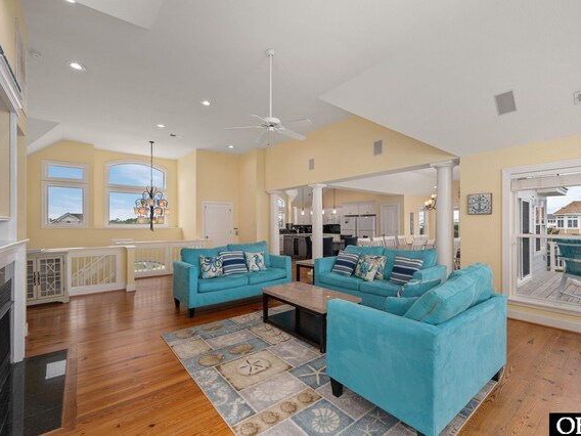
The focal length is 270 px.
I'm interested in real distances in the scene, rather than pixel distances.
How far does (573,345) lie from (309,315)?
295 cm

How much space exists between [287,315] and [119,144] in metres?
7.11

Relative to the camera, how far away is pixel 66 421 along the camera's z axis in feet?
6.22

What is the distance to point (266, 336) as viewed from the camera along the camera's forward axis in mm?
3151

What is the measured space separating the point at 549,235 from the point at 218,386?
4.53 m

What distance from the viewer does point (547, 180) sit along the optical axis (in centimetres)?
341

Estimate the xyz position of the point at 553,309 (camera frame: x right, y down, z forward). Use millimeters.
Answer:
(3374, 1173, 3311)

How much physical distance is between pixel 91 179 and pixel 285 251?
673 centimetres

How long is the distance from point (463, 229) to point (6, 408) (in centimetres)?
540

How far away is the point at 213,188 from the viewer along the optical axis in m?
8.31

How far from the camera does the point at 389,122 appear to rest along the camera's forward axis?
3854 mm

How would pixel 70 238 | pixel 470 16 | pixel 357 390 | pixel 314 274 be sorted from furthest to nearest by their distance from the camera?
pixel 70 238 → pixel 314 274 → pixel 470 16 → pixel 357 390

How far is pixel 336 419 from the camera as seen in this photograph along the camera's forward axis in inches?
71.2

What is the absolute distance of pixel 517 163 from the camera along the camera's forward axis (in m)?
3.58

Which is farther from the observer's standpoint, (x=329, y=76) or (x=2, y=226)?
(x=329, y=76)

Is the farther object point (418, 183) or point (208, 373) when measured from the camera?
point (418, 183)

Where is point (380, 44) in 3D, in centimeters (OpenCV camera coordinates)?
(102, -197, 301)

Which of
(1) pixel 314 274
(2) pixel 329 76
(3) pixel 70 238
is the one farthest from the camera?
(3) pixel 70 238

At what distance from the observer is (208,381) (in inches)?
90.6

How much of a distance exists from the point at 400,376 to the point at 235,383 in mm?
1378

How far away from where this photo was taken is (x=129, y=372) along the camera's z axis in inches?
98.2

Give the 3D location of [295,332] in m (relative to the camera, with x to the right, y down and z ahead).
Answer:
(0.06, 1.35, 3.16)

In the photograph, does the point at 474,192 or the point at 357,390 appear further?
the point at 474,192
